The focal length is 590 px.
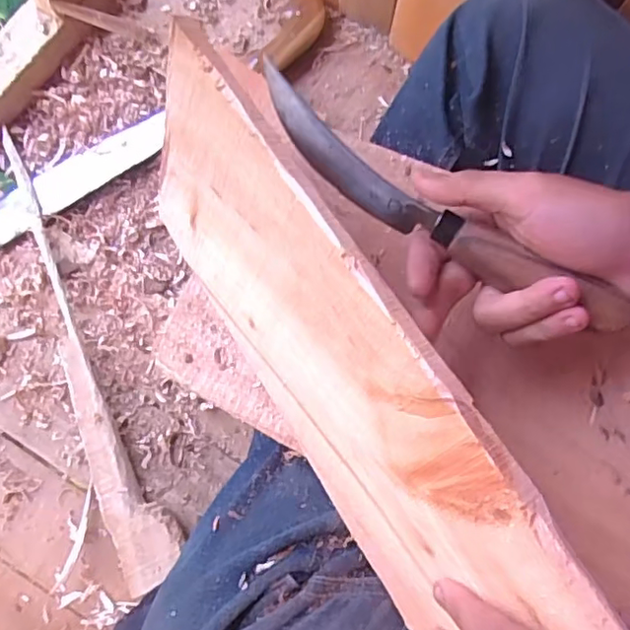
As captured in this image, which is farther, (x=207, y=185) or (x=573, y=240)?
(x=207, y=185)

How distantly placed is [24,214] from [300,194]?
382 millimetres

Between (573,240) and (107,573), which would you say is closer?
(573,240)

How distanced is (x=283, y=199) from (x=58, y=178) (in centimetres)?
37.6

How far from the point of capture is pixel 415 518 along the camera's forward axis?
0.273 meters

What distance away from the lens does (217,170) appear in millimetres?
321

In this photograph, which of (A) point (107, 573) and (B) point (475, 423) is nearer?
(B) point (475, 423)

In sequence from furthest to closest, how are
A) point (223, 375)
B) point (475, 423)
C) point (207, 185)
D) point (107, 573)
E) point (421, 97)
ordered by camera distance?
1. point (107, 573)
2. point (421, 97)
3. point (223, 375)
4. point (207, 185)
5. point (475, 423)

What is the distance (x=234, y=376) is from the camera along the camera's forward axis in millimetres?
368

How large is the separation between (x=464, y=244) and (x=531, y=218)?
3.4 cm

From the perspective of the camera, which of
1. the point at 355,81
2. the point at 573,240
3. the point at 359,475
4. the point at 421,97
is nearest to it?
the point at 573,240

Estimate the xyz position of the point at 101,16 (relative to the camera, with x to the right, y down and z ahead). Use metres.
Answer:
(-0.205, -0.286, 0.571)

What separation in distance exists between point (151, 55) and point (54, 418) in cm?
36.6

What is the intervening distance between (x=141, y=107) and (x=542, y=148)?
40.2 cm

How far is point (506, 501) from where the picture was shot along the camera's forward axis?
225 millimetres

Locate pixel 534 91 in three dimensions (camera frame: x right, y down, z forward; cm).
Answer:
(13.9, -14.1, 37.3)

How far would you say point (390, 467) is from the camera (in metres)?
0.278

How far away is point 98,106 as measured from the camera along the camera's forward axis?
593 mm

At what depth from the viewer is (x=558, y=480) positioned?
31.8cm

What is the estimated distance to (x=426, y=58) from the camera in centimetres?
41.6

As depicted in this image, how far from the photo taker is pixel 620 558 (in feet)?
1.001

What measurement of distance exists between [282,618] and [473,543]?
0.377ft

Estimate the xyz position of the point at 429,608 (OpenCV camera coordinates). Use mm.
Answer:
(55, 140, 280)
